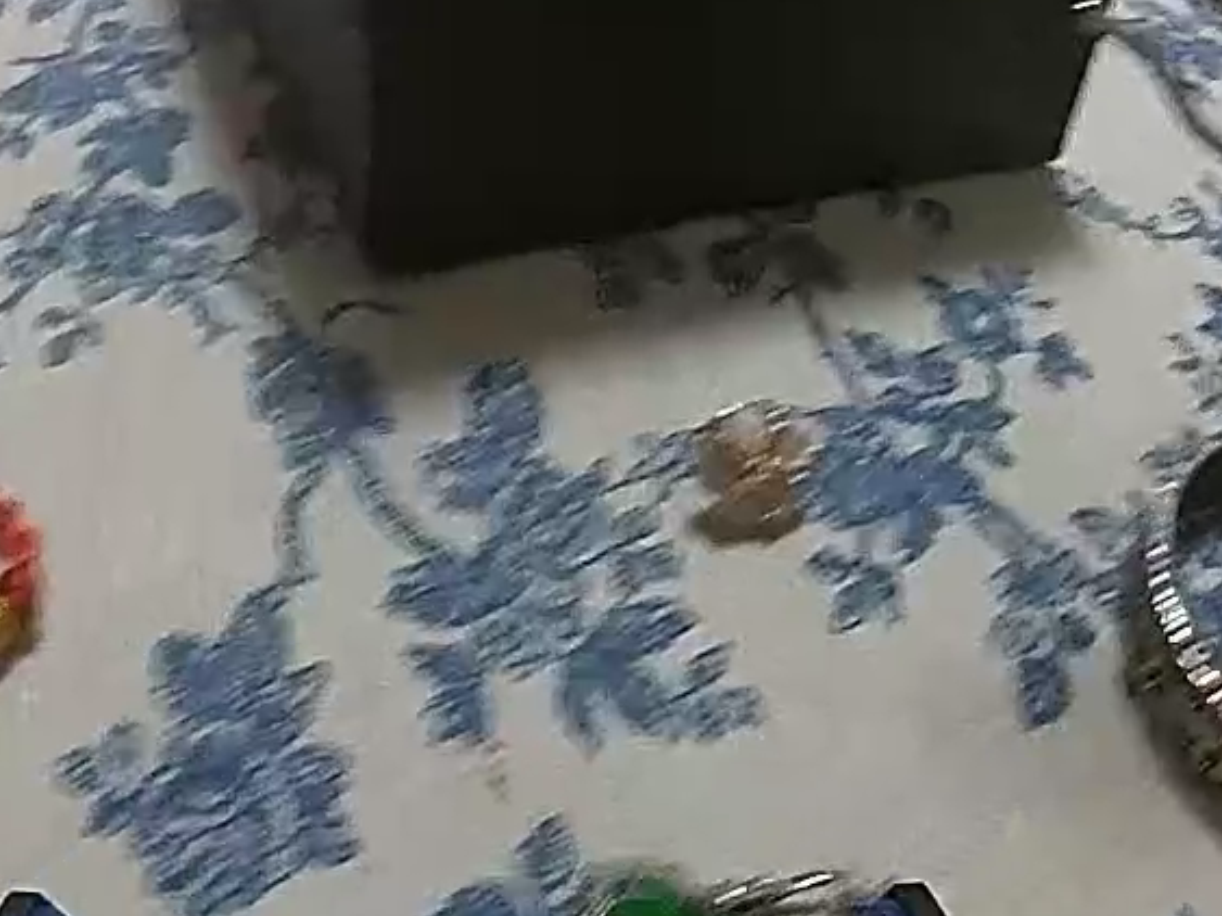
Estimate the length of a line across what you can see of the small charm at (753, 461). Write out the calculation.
True size ≈ 1.7 cm
Edges: (752, 404), (755, 541)
Size in the image = √((755 - 752)² + (541 - 404)²) = 137 px
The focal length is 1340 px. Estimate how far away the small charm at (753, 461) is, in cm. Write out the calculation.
Depth = focal length × true size / size in the image = 1340 × 1.7 / 137 = 16.6 cm
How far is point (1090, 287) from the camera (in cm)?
19.5
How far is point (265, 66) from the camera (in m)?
0.226
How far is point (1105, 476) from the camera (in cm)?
16.9
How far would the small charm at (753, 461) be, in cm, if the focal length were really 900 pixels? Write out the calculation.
Depth = focal length × true size / size in the image = 900 × 1.7 / 137 = 11.2 cm
